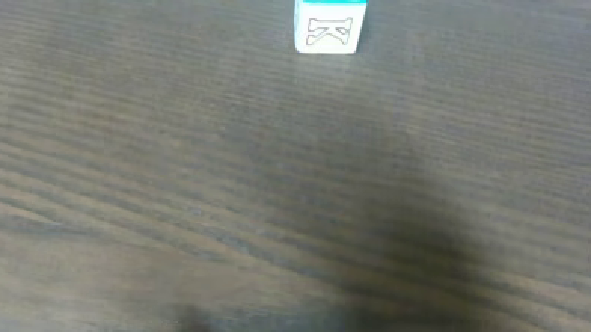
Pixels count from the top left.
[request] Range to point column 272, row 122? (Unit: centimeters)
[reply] ~22.1 centimeters
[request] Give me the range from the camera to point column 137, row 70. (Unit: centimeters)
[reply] ~23.2 centimeters
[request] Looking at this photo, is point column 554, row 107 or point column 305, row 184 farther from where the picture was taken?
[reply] point column 554, row 107
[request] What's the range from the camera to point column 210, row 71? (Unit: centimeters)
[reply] ~23.4 centimeters
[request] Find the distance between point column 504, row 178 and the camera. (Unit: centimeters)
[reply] ~21.3 centimeters
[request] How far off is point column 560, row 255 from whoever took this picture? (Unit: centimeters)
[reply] ~19.6 centimeters
